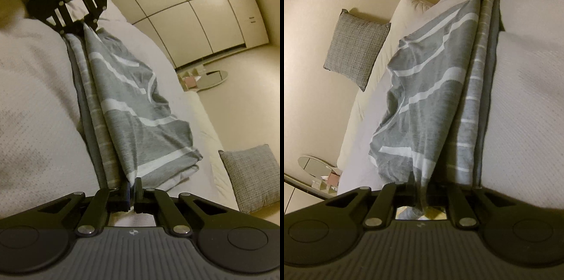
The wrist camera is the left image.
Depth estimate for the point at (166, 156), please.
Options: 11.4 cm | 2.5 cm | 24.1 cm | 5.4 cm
24.1 cm
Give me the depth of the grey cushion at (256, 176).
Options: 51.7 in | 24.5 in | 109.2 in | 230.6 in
24.5 in
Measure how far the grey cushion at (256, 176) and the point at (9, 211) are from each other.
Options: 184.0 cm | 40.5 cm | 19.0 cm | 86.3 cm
86.3 cm
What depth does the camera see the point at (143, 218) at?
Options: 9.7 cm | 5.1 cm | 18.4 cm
18.4 cm
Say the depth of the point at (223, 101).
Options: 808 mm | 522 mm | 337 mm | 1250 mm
1250 mm
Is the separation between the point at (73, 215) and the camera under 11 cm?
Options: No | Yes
Yes
